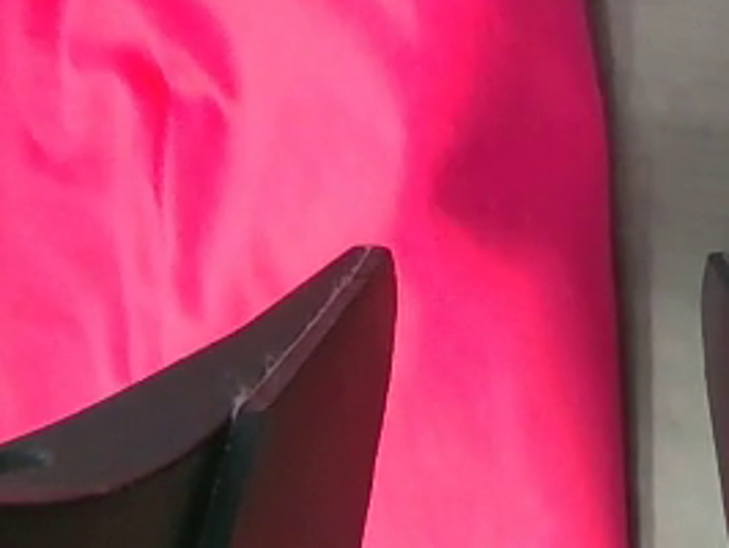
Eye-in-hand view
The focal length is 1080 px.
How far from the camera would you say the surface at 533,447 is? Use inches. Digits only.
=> 6.3
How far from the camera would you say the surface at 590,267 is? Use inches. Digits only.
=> 6.1
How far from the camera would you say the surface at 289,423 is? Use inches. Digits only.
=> 3.8
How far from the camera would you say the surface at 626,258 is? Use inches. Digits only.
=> 6.1
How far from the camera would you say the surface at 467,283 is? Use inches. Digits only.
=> 6.3
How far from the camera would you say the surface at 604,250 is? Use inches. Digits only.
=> 6.1
